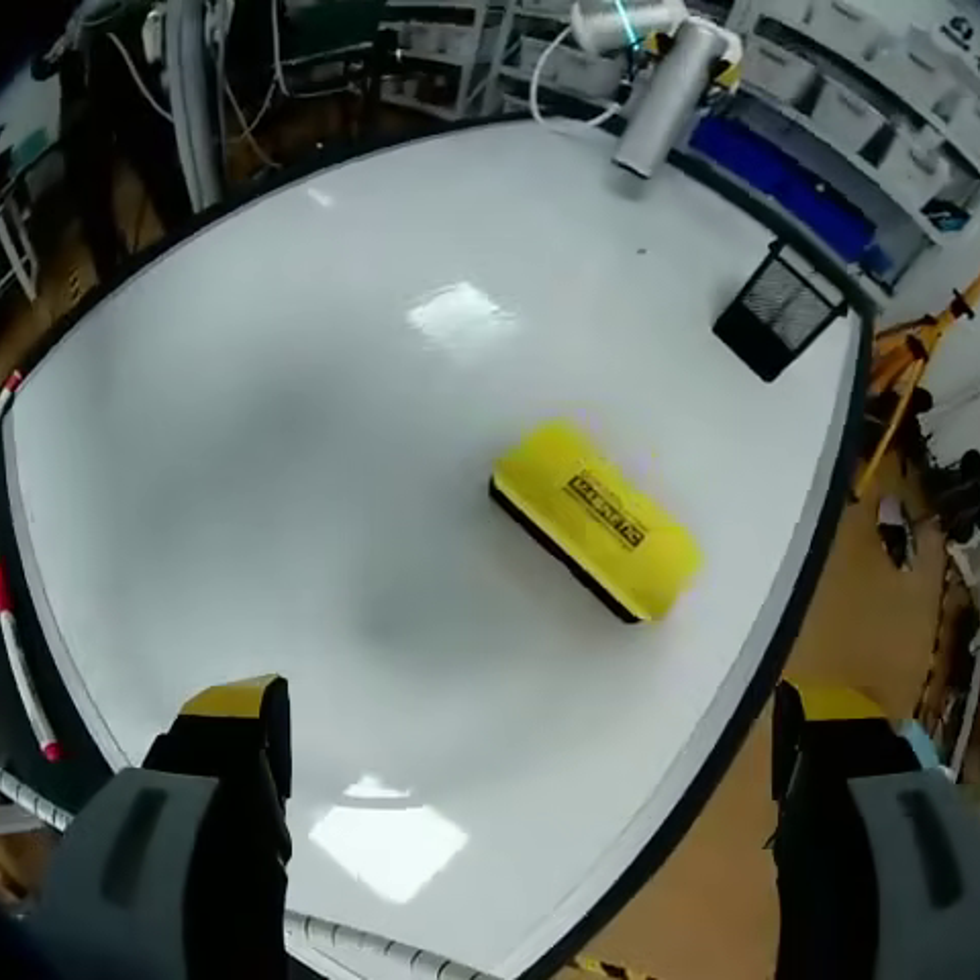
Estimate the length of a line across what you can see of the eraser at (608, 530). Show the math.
Actual size ≈ 10.9 cm
Edges: (516, 445), (679, 597)
Apparent size = √((679 − 516)² + (597 − 445)²) = 223 px
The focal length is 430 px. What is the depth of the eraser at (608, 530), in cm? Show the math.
Depth = focal length × actual size ÷ apparent size = 430 × 10.9 ÷ 223 = 21.0 cm
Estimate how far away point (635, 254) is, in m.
0.350
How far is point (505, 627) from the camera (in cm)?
20.0
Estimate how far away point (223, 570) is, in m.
0.178
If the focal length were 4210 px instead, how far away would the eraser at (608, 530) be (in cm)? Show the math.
Depth = focal length × actual size ÷ apparent size = 4210 × 10.9 ÷ 223 = 205.8 cm
